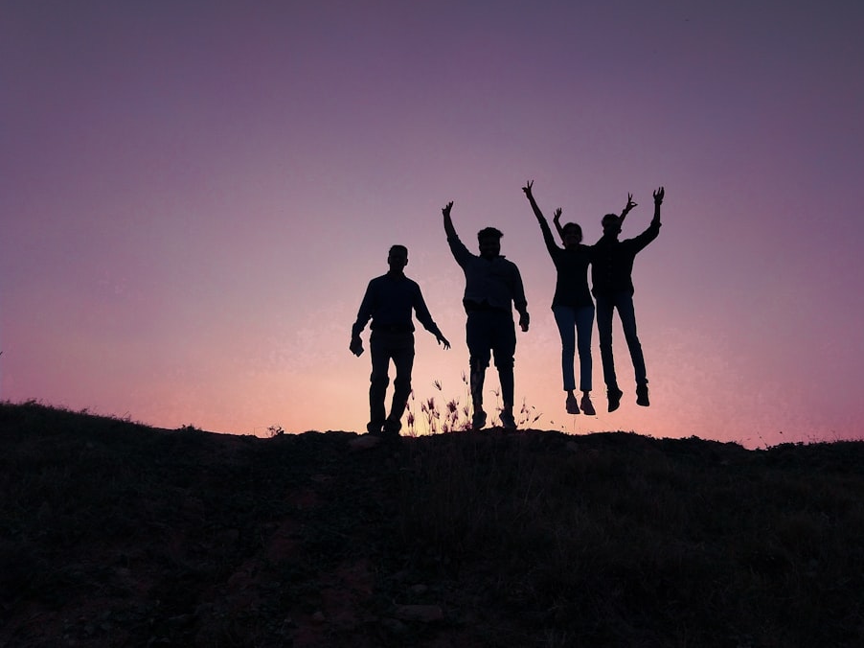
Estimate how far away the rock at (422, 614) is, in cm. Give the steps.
Edge pixels: (394, 613), (444, 615)
Physical span: about 34.5 cm
Span in pixels = sqrt((444 - 394)^2 + (615 - 613)^2) = 50 px
Focal length: about 710 px
Distance from the camera = focal length * physical span / span in pixels = 710 * 34.5 / 50 = 489.9 cm
